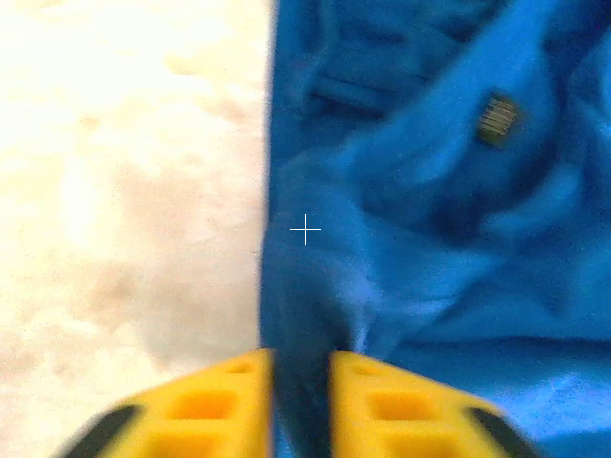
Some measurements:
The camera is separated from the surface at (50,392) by 6.2 in.
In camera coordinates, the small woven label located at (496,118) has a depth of 6.4 in.
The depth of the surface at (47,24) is 7.4 in.
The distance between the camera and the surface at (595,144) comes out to 5.8 in.
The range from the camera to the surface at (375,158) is 6.0 in.
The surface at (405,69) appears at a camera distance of 6.5 in.
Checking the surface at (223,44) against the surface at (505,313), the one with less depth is the surface at (505,313).
